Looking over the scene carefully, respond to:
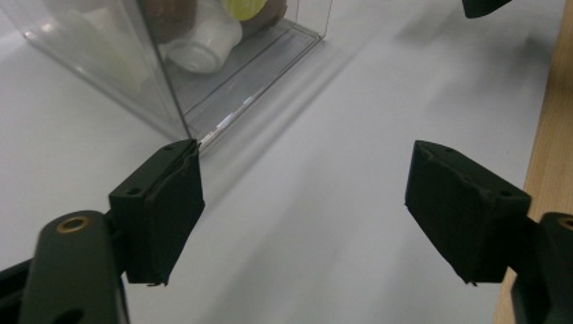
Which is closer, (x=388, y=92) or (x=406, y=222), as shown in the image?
(x=406, y=222)

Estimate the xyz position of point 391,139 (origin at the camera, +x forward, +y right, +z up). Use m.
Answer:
(0.199, 0.071, 0.015)

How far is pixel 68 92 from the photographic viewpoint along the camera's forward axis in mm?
207

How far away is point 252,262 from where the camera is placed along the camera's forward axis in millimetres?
151

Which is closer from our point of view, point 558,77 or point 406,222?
point 406,222

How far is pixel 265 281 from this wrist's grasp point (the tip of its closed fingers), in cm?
6.5

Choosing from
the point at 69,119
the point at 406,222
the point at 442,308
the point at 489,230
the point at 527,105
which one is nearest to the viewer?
the point at 489,230

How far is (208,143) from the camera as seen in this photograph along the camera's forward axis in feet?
0.621

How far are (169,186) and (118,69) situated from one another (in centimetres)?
12.8

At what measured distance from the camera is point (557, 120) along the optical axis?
0.785 ft

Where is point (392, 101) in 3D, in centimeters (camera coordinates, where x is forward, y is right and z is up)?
(21.8, 7.9, 4.5)

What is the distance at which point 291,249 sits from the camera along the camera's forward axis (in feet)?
0.512

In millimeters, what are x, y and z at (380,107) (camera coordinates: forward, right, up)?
(214, 69, 40)

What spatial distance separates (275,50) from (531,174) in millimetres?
214

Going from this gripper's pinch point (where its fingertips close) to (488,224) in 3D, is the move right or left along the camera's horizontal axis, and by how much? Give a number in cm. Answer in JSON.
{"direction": "right", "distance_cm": 4.1}

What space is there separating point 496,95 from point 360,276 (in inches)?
7.31

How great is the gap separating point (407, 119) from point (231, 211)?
138mm

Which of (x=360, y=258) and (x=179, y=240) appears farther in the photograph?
(x=360, y=258)

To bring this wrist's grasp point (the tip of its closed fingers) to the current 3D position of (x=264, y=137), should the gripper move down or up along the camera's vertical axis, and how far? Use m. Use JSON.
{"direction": "up", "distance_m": 0.024}

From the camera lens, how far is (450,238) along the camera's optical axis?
86 millimetres

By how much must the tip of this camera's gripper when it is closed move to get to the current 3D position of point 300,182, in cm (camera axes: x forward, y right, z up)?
(6.4, -0.1, -0.5)

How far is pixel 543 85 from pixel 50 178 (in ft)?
1.189

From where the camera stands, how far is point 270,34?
0.818 ft

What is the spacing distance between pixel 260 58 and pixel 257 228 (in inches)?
5.51

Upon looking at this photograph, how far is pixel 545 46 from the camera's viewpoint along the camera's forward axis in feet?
0.874

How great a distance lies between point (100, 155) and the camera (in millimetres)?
181

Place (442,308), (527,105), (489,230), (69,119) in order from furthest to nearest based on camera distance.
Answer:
(527,105) > (69,119) > (442,308) > (489,230)
